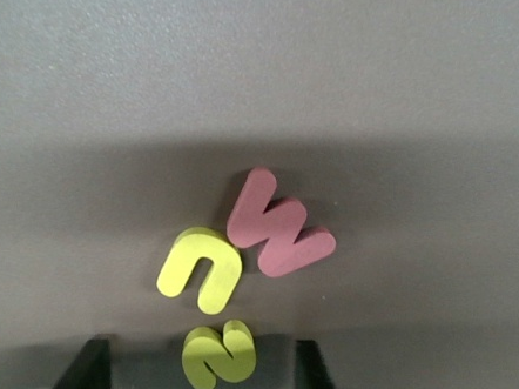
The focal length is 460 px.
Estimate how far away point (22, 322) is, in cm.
15.3
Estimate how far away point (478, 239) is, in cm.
15.4
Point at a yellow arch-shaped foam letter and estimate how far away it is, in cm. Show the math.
Location: (196, 243)
Endpoints: (169, 253), (235, 285)
Apparent span = √((235 - 169)² + (285 - 253)²) = 73 px
Real span ≈ 2.4 cm
Distance = focal length · real span / apparent span = 460 · 2.4 / 73 = 15.1 cm
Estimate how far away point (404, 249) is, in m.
0.153
